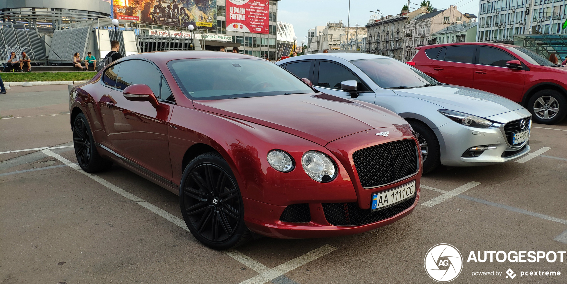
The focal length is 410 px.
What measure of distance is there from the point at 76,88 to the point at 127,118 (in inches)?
74.9

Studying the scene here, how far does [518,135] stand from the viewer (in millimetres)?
4871

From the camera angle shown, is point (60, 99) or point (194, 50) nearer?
point (194, 50)

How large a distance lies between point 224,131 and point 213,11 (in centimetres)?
6411

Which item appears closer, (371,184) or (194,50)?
(371,184)

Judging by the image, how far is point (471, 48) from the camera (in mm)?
9273

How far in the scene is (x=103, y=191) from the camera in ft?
14.5

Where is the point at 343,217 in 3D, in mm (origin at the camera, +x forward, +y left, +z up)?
(2727, -396, -494)

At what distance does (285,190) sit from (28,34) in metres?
51.4

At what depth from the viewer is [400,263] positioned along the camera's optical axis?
2.87 m

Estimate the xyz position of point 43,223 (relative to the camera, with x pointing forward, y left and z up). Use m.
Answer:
(3.53, 2.04, -0.70)

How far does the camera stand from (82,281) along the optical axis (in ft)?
8.54

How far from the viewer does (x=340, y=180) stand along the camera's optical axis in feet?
8.63

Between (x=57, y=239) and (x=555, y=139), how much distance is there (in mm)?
7656

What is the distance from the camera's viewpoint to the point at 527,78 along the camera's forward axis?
8.58 metres

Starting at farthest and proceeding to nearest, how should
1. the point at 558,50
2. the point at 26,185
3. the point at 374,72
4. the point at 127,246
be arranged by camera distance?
1. the point at 558,50
2. the point at 374,72
3. the point at 26,185
4. the point at 127,246

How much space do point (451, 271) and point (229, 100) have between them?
6.94 ft

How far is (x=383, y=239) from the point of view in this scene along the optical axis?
3.26 metres

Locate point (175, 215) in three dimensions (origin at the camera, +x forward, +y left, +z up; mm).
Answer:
(3773, 986, -663)

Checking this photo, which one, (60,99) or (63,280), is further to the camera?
(60,99)

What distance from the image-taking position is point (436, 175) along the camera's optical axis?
509 cm

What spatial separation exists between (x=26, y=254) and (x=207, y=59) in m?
2.25

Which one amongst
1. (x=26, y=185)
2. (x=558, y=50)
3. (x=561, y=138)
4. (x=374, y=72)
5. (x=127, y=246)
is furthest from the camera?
(x=558, y=50)
